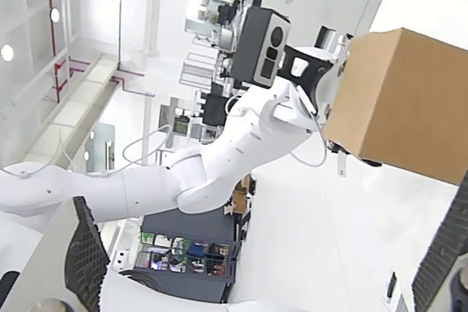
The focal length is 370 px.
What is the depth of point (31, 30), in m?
6.086
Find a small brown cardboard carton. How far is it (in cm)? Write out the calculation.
Pixel: (420, 104)
Edges: (396, 166), (439, 41)
Apparent size = √((439 - 396)² + (166 - 41)²) = 132 px
Physical size ≈ 8.0 cm
Distance = focal length × physical size / apparent size = 370 × 8.0 / 132 = 22.4 cm
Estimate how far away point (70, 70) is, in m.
6.912
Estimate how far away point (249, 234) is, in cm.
477.9
